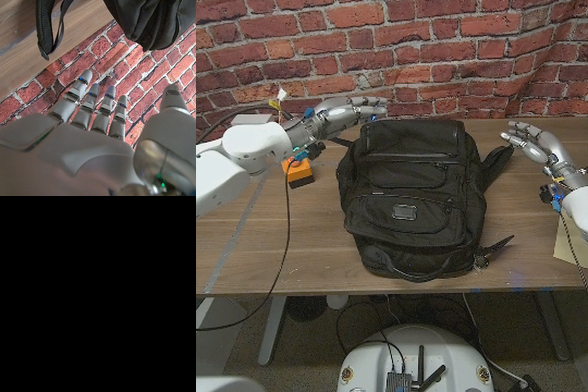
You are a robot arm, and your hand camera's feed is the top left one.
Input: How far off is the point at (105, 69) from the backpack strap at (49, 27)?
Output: Looks like 0.346 metres.
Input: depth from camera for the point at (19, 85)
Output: 0.564 metres from the camera.
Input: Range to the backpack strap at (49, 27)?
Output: It's roughly 0.249 metres from the lens.
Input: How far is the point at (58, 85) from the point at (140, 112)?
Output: 0.413 metres
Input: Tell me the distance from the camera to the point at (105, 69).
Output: It's 0.571 metres away.
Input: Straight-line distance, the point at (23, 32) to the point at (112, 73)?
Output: Around 0.359 metres.
